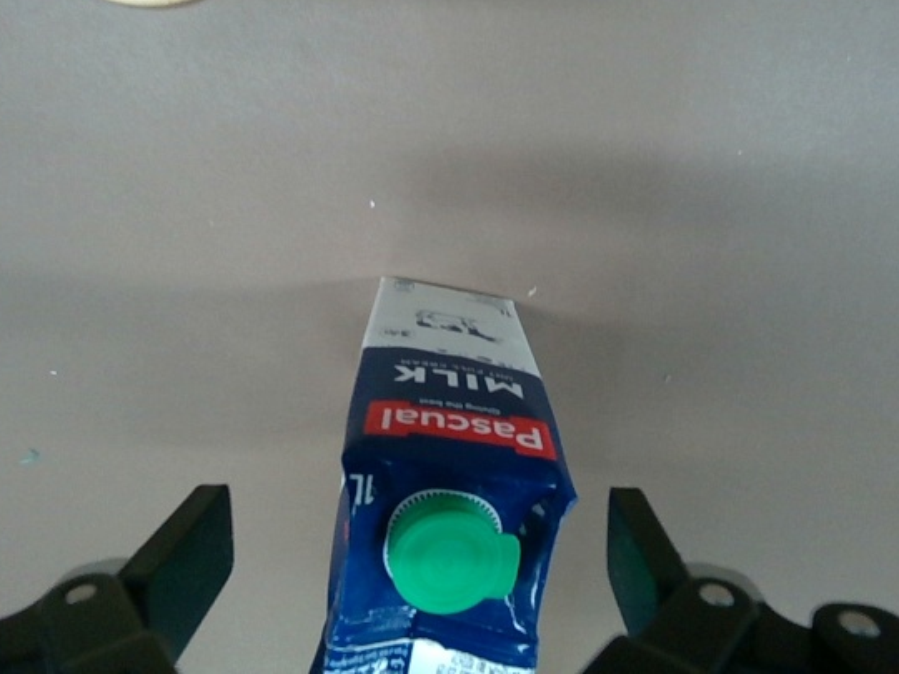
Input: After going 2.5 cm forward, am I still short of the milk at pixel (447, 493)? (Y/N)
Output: N.
